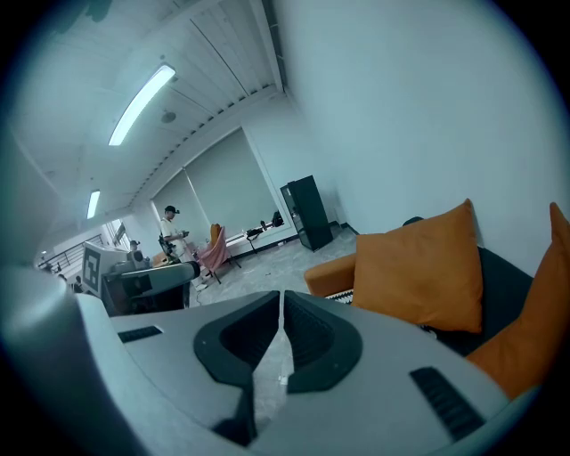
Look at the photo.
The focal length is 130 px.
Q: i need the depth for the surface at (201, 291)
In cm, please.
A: about 214.8 cm
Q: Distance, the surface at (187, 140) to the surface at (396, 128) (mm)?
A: about 3489 mm
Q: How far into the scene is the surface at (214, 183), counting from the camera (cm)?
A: about 270.6 cm
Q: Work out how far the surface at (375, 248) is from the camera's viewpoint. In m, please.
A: about 0.512 m
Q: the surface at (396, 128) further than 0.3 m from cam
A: yes
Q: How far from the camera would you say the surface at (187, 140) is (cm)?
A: about 224.2 cm
